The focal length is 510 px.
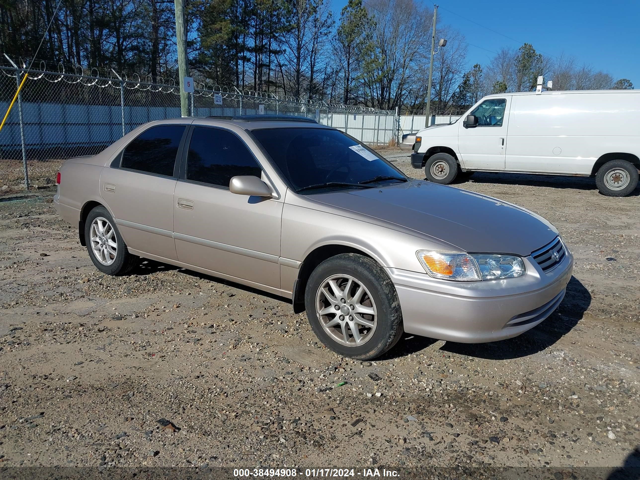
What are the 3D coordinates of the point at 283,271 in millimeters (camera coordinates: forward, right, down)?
(3846, -277, 240)

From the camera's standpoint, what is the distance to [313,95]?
4822 centimetres

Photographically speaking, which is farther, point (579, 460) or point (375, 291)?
point (375, 291)

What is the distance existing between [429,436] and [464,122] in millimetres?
10546

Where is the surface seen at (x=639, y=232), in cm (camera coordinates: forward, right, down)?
(767, 483, -11)

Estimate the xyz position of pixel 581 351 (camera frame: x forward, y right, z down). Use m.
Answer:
(3.75, 1.93, 0.82)

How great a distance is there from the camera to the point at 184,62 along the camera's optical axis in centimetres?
1070

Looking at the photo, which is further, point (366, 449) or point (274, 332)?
point (274, 332)

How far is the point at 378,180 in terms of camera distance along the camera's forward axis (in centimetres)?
446

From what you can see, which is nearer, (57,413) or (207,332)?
(57,413)

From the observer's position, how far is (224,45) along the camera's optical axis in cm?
3731

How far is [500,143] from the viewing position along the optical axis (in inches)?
466

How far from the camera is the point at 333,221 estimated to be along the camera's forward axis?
3.54 metres

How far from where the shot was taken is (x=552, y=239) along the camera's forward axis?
3809mm

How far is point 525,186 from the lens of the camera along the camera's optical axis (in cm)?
1287

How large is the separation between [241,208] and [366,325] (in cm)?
137

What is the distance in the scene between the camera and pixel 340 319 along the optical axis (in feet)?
11.6

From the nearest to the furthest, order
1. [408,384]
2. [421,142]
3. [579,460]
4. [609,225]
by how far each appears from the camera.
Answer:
[579,460]
[408,384]
[609,225]
[421,142]

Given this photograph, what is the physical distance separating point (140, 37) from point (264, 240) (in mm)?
32295

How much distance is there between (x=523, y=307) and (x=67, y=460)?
273cm

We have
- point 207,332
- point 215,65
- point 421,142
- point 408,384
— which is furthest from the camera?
point 215,65

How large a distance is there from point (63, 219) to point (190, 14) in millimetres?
31147

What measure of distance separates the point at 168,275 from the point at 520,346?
3480 millimetres
